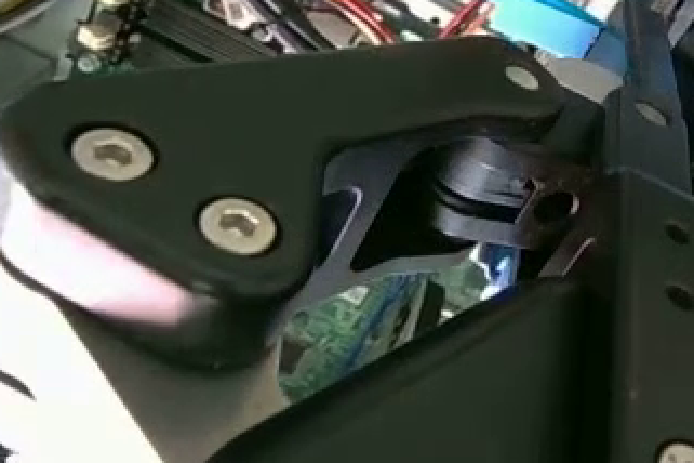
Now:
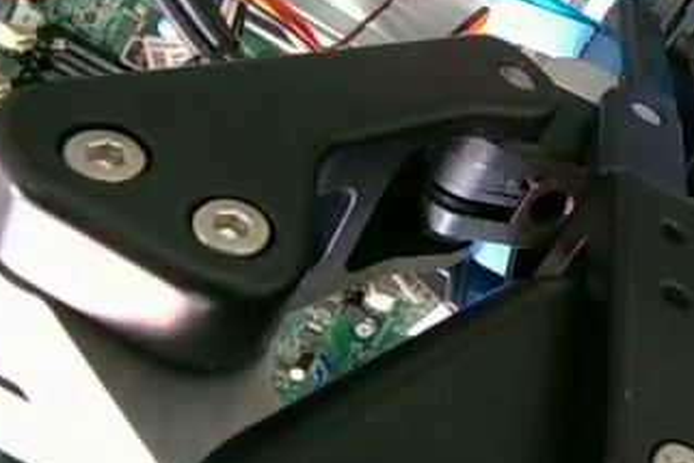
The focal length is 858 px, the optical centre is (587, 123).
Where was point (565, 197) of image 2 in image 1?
moved
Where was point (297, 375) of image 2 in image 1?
hidden
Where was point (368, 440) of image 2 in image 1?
on the gripper
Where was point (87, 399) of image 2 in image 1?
on the gripper
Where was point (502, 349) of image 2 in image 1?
on the gripper
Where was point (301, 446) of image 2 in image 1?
on the gripper
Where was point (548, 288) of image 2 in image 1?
on the gripper
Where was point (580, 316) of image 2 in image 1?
on the gripper
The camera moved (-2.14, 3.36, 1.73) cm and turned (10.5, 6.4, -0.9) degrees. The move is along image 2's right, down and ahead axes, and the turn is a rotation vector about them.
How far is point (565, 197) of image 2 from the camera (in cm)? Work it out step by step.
Match in image 1: it moved, so can't triangulate
Depth by eye ≈ 11.4 cm
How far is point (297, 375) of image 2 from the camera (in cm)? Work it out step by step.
Match in image 1: hidden, so can't triangulate
Depth by eye ≈ 33.6 cm
